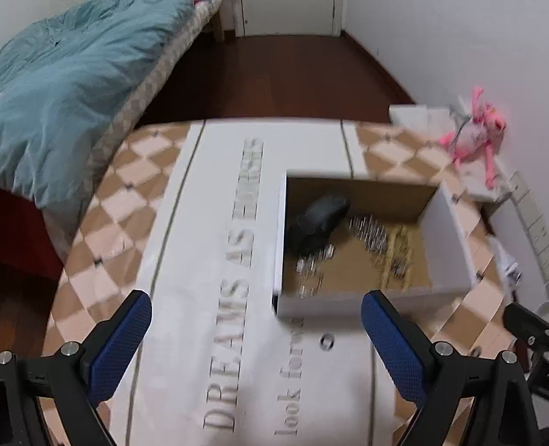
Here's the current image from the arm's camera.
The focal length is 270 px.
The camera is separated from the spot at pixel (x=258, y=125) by 40.7 centimeters.
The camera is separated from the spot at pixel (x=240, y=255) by 28.1 centimeters.
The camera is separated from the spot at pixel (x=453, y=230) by 22.2 centimeters.
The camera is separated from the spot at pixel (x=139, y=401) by 18.7 centimeters.
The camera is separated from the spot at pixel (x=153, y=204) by 31.7 centimeters.
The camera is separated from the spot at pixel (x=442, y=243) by 24.3 centimeters.
